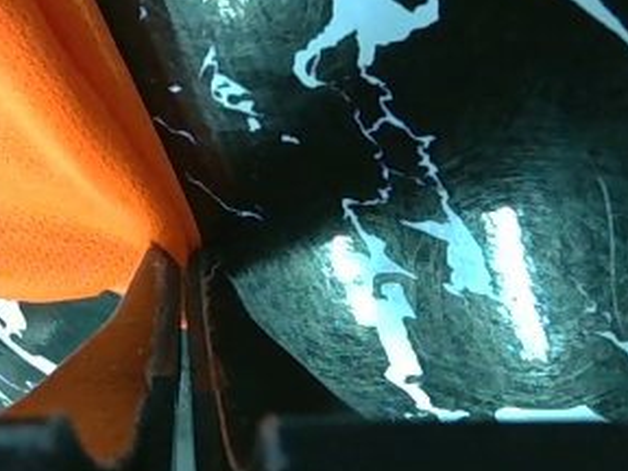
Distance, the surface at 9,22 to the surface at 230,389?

5 cm.

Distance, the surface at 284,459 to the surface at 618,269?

8 cm.

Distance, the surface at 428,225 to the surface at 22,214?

7 cm.

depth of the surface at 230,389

9 cm.

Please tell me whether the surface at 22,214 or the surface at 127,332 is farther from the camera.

The surface at 22,214.

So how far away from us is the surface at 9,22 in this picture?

10 cm.

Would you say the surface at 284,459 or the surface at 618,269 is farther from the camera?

The surface at 618,269.

